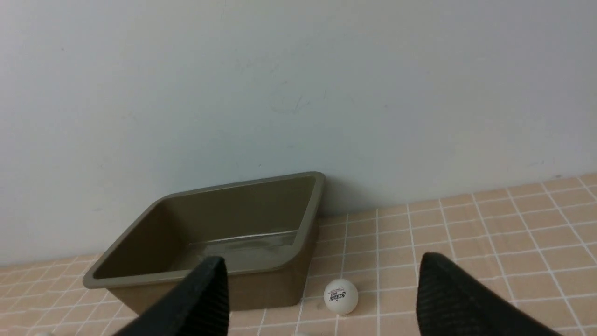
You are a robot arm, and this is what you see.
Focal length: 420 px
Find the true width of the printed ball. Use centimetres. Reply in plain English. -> Somewhere near 4.0 centimeters.
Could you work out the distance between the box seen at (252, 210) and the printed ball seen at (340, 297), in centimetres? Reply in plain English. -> Looks like 25.9 centimeters.
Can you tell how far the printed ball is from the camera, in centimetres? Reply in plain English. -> Its depth is about 48.1 centimeters.
